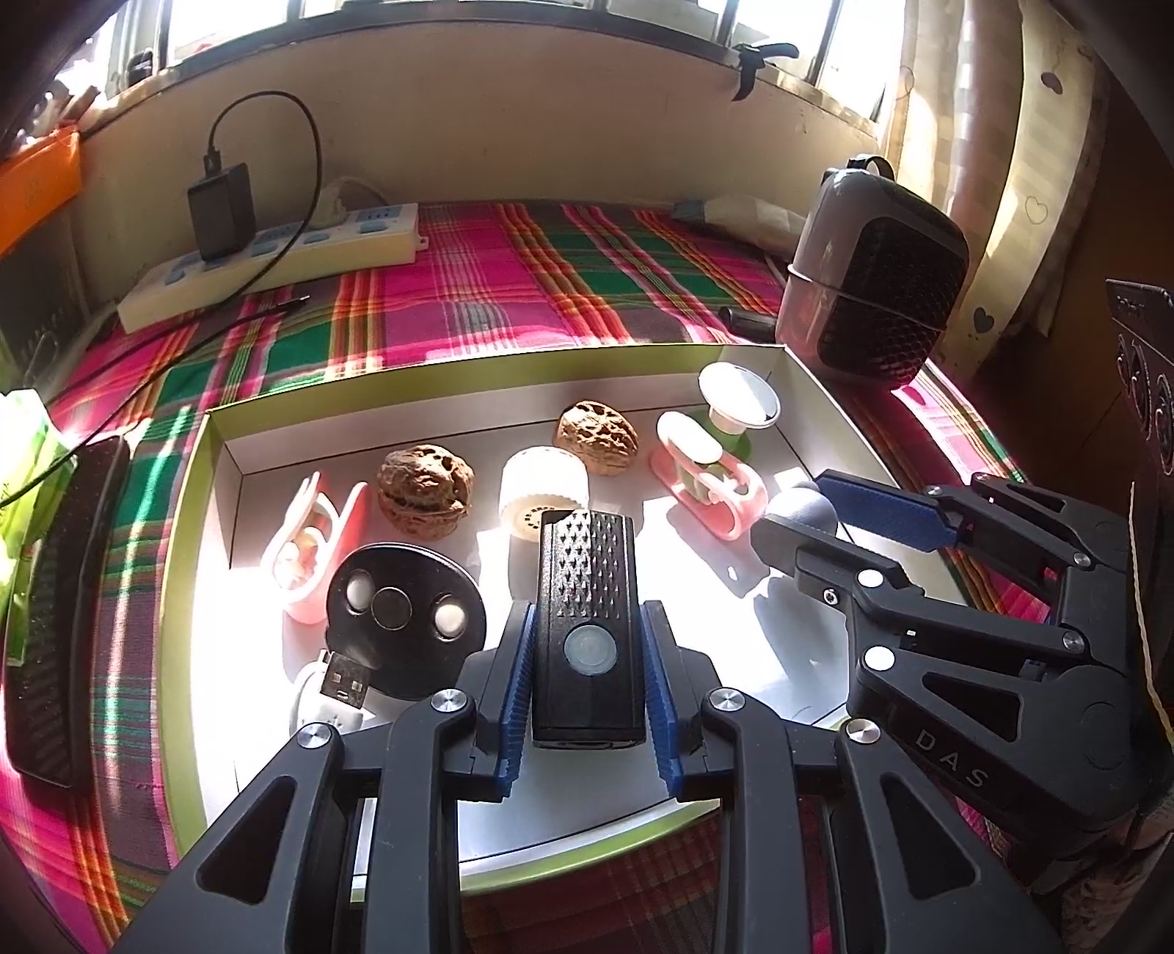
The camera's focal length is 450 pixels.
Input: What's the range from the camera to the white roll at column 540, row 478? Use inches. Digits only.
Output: 5.2
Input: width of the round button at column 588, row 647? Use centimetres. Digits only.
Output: 1.3
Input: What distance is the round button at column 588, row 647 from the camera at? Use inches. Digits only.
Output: 4.1
